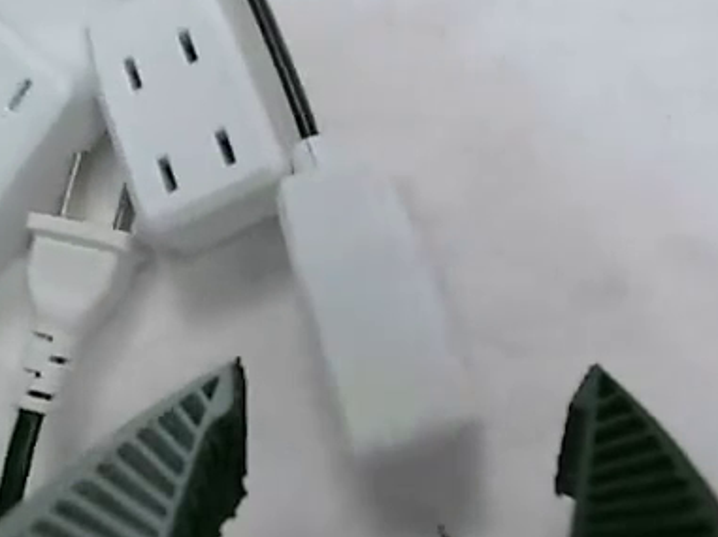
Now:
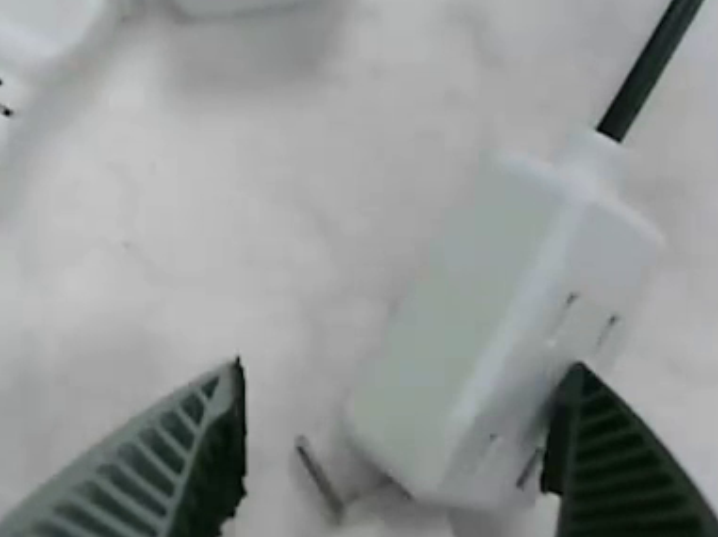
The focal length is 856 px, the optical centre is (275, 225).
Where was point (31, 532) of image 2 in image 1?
on the gripper
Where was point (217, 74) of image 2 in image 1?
[217, 291]
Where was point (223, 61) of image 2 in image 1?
[219, 279]
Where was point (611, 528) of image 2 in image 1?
on the gripper
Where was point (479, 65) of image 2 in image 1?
[419, 231]
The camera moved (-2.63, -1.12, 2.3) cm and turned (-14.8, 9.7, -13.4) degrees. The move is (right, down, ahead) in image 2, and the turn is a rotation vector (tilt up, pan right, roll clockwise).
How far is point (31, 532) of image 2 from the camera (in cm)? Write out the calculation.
Same point in image 1: it moves with the camera, so can't triangulate
Estimated depth ≈ 9.4 cm
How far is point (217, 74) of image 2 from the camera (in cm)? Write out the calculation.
Same point in image 1: (217, 291)
Lens distortion: small
Without the rotation = (217, 291) rotated by (14.8, -9.7, 13.4) degrees = (79, 35)
Disparity in x = 79 - 217 = -138 px
Pixels from centre = 79 - 275 = -196 px
Depth = (focal length · move right - pixels from centre · move ahead) / disparity = (856 · (-2.63) - (-196) · 2.3) / (-138) = (-2251.28 - (-450.8)) / (-138) = -1800.48 / (-138) = 13.0 cm
